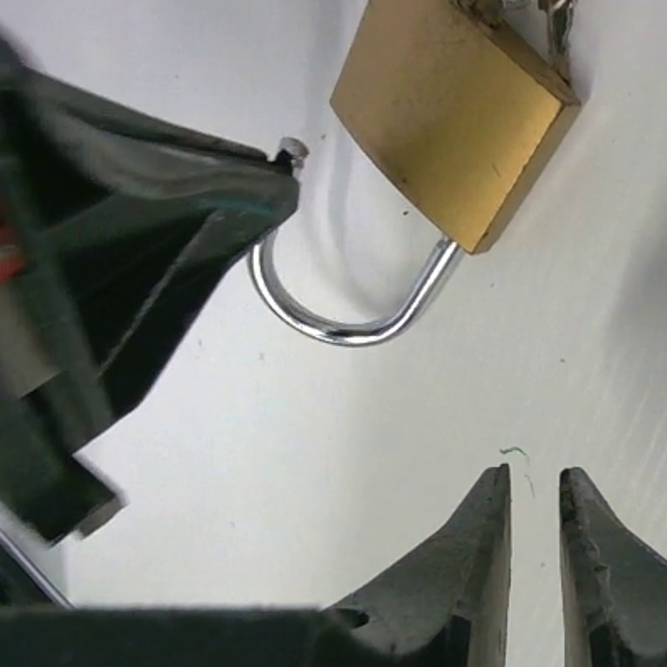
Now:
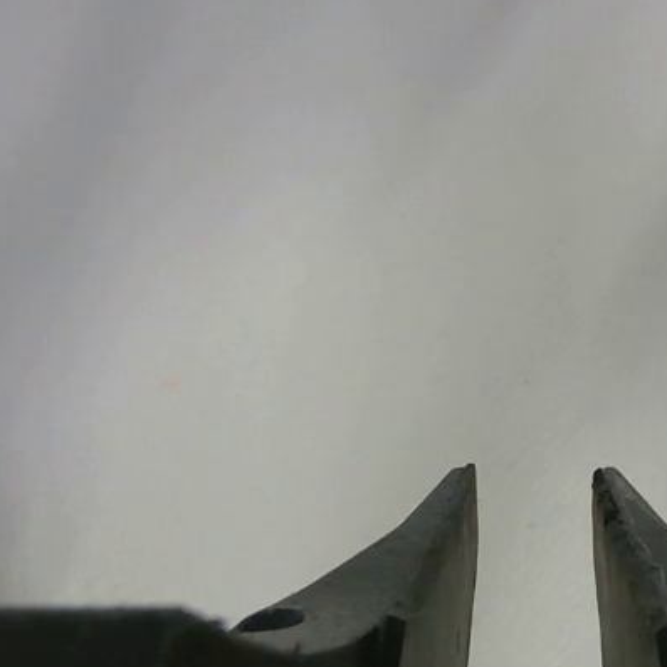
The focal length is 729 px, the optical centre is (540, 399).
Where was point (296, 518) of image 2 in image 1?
[138, 415]
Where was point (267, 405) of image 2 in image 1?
hidden
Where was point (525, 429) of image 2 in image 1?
hidden
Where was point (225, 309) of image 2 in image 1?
hidden
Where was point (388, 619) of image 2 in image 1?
on the gripper
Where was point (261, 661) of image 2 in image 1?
on the gripper
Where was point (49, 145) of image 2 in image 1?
out of view
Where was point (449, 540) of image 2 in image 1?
on the gripper
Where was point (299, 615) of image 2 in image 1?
on the gripper
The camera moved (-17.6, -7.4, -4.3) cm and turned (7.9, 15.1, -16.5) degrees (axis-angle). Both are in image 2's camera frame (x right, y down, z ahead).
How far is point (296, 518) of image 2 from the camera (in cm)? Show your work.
Same point in image 1: (138, 415)
Lens distortion: small
Corrected for the turn = (138, 415) rotated by (-7.9, -15.1, 16.5) degrees = (-162, 358)
Disparity in x = -162 - 296 = -458 px
Pixels from centre = -162 - 540 = -702 px
Depth = (focal length * move right - pixels from centre * move ahead) / disparity = (729 * (-17.6) - (-702) * (-4.3)) / (-458) = (-12830.4 - 3018.6) / (-458) = -15849 / (-458) = 34.6 cm
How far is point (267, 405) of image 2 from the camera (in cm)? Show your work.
Same point in image 1: hidden, so can't triangulate
Estimated depth ~ 34.8 cm
